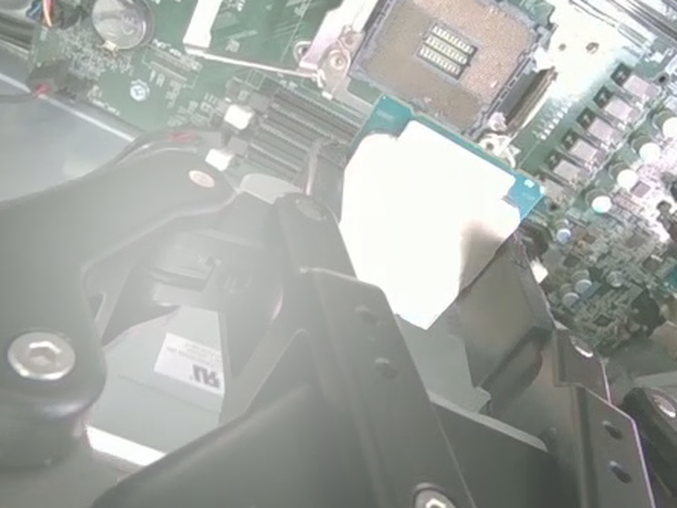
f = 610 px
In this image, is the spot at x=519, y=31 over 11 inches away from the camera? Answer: no
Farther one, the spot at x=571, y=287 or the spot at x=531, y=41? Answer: the spot at x=571, y=287
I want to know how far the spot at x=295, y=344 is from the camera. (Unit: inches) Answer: around 3.5 inches
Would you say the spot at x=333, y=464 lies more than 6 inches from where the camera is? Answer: no
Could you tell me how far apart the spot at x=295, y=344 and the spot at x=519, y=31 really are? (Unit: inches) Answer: around 7.1 inches
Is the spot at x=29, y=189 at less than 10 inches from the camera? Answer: yes
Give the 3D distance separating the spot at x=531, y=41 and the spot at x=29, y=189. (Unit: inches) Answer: around 7.3 inches
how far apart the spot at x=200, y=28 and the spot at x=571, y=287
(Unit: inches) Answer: around 7.9 inches
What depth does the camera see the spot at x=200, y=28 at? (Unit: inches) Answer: around 7.3 inches
